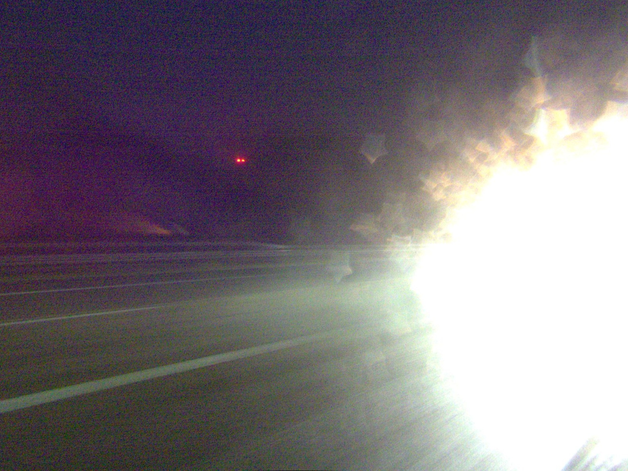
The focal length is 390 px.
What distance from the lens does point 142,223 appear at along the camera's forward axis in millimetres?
20379

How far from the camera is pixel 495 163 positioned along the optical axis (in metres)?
49.5

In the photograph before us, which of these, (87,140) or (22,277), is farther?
(87,140)

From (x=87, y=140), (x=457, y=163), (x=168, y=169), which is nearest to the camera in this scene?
(x=87, y=140)

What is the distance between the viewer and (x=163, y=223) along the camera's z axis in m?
21.2

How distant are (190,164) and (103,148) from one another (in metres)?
6.06

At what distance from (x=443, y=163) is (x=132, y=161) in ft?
110

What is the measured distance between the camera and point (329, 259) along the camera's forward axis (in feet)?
69.8

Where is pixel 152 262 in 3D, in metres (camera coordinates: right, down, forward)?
(-6.52, 1.04, 15.38)

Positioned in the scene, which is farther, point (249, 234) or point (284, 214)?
point (284, 214)

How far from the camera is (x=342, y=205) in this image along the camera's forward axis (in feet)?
103

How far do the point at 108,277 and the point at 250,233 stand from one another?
12.5m

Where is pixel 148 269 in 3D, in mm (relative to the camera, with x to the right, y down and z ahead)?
(-6397, 1273, 14762)

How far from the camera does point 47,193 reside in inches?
670

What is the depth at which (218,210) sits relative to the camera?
2634cm

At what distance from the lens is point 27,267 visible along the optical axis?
1251 centimetres

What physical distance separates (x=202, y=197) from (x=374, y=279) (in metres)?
12.9

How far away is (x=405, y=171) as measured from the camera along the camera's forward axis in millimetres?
40416

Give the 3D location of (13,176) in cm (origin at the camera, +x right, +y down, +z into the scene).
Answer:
(-1413, -266, 1764)

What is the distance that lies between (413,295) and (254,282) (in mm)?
4924

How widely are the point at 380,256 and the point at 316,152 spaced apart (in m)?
13.6

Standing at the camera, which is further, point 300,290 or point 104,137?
point 104,137

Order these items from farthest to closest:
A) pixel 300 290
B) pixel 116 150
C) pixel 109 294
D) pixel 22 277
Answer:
pixel 116 150 → pixel 22 277 → pixel 300 290 → pixel 109 294
